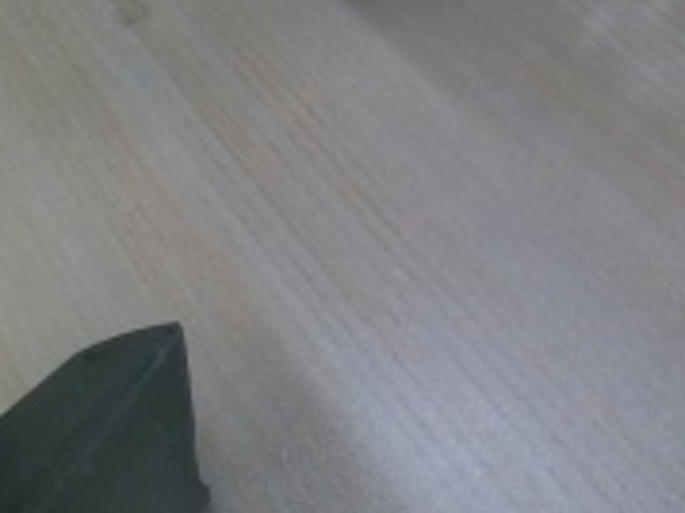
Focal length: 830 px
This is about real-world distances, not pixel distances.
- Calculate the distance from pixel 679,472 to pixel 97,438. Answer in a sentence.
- Pixel 97,438 lies at a distance from pixel 679,472 of about 6.7 centimetres.
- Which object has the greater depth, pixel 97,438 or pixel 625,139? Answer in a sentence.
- Depth comparison of pixel 97,438 and pixel 625,139: the farther is pixel 625,139.
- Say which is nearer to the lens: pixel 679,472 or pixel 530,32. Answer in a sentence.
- Comparing pixel 679,472 and pixel 530,32, the smaller distance from the camera belongs to pixel 679,472.
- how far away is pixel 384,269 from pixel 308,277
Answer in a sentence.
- The actual distance between pixel 308,277 and pixel 384,269 is close to 1.1 centimetres.
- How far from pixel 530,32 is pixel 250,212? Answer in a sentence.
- Going straight from pixel 250,212 to pixel 530,32 covers 5.5 centimetres.
